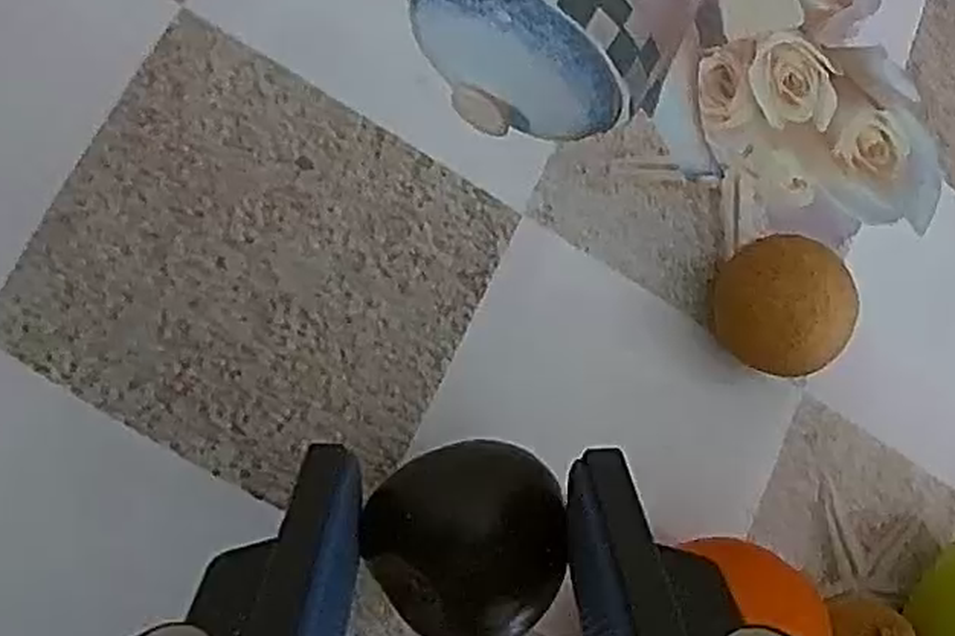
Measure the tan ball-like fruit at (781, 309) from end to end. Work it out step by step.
Real size ≈ 2.5 cm
Edges: (760, 373), (805, 237)
Apparent size = √((805 − 760)² + (373 − 237)²) = 143 px
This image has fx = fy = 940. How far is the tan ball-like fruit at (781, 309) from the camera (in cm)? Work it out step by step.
Distance from the camera = focal length × real size / apparent size = 940 × 2.5 / 143 = 16.4 cm
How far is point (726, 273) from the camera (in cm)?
15.9
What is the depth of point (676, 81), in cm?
17.4
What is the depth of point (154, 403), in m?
0.134
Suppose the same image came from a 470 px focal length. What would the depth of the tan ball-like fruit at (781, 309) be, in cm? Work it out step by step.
Distance from the camera = focal length × real size / apparent size = 470 × 2.5 / 143 = 8.2 cm
